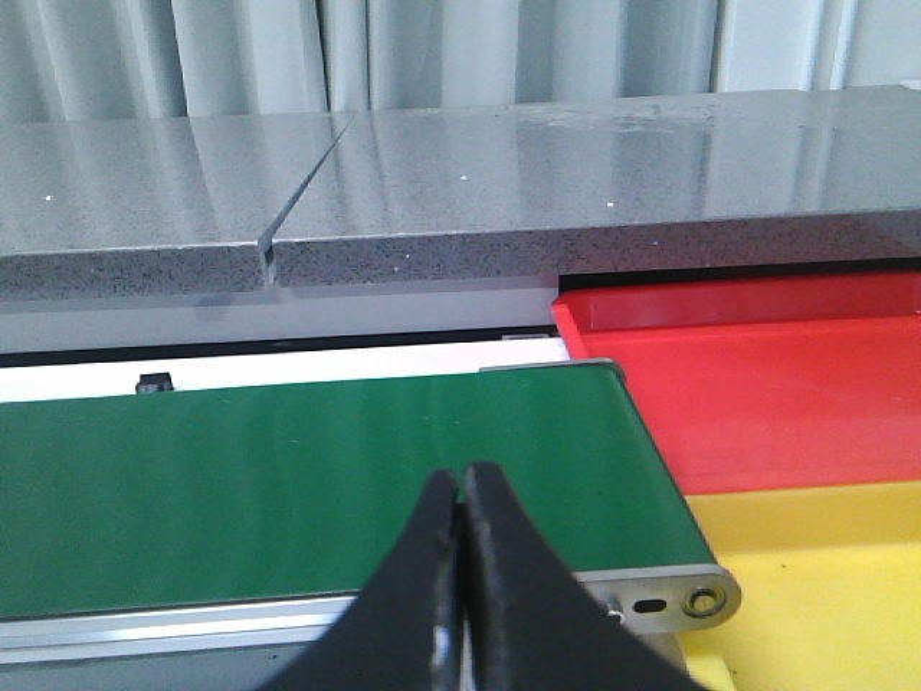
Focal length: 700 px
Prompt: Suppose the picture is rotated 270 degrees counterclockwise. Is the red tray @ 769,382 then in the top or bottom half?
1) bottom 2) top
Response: 1)

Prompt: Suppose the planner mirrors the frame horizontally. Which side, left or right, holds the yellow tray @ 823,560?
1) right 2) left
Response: 2)

